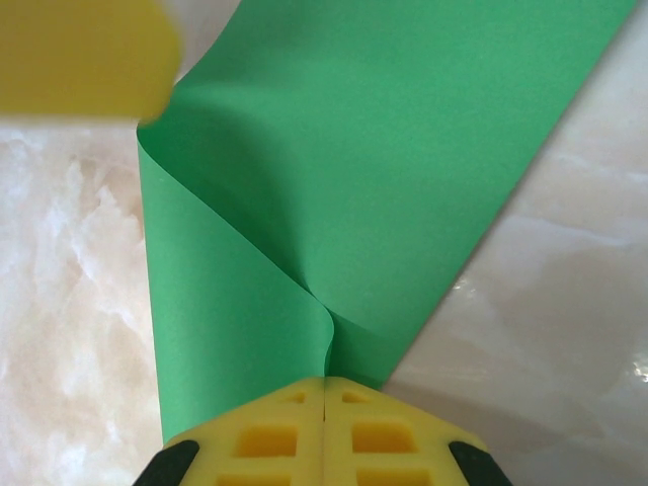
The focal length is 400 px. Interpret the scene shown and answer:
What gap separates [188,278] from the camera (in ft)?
0.35

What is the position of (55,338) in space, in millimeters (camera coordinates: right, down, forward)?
(-99, 34, 144)

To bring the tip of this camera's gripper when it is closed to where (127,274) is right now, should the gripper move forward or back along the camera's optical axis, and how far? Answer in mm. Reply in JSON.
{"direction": "forward", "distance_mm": 37}

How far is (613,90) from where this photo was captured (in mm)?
75

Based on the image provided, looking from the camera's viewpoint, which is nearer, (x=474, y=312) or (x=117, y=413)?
(x=474, y=312)

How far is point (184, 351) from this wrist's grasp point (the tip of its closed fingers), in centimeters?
4.1

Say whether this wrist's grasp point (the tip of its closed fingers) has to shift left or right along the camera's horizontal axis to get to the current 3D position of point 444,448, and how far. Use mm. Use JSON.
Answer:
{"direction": "right", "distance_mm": 18}

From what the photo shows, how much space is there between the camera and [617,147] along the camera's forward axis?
7.4cm

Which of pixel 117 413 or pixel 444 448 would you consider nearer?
pixel 444 448

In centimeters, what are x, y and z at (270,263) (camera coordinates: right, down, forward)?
(-1.4, 0.4, 10.1)

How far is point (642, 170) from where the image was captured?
0.237 feet

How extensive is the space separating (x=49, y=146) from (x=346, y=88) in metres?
0.13

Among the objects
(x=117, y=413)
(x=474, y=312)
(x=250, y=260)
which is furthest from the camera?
(x=117, y=413)

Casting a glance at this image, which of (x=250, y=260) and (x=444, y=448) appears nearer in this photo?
(x=444, y=448)

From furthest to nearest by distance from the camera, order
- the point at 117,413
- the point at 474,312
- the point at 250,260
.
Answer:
the point at 117,413
the point at 250,260
the point at 474,312

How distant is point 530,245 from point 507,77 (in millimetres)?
34

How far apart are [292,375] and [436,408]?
0.112 feet

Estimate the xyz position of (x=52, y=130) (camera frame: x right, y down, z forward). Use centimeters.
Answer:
(-10.8, -4.7, 15.6)

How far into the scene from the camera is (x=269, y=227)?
102mm

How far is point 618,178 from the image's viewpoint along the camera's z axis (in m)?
0.07

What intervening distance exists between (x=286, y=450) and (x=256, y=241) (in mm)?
51

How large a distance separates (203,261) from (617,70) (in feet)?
0.33

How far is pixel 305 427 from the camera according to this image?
0.221ft

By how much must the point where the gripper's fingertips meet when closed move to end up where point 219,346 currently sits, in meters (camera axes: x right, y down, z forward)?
(-0.028, -0.010, 0.010)

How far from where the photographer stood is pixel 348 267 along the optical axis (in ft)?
0.30

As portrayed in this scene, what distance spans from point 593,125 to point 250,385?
0.10m

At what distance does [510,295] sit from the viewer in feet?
0.26
